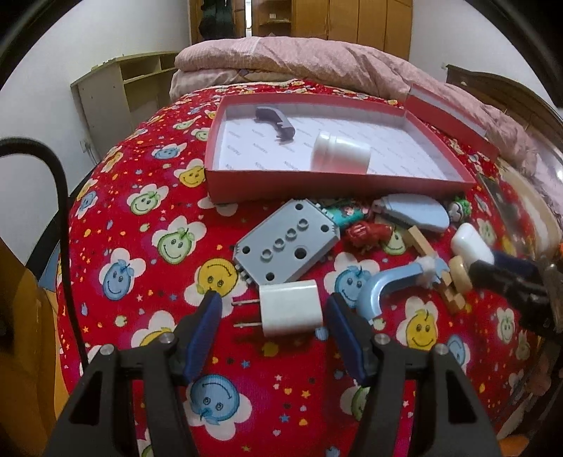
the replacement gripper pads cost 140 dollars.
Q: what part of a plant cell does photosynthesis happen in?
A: the chloroplasts
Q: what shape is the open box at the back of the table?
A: it's rectangular.
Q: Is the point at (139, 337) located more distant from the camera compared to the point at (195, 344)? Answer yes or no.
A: yes
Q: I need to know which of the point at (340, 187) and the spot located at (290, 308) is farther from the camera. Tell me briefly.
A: The point at (340, 187), by depth.
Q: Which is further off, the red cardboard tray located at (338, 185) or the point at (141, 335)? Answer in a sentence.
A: The red cardboard tray located at (338, 185) is the farther one.
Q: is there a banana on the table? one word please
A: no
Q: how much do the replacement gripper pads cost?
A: they cost 140 dollars.
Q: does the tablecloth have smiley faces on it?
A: yes, it has smiley flower faces printed all over it.
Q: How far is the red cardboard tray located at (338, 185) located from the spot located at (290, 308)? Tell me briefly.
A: roughly 0.098 meters
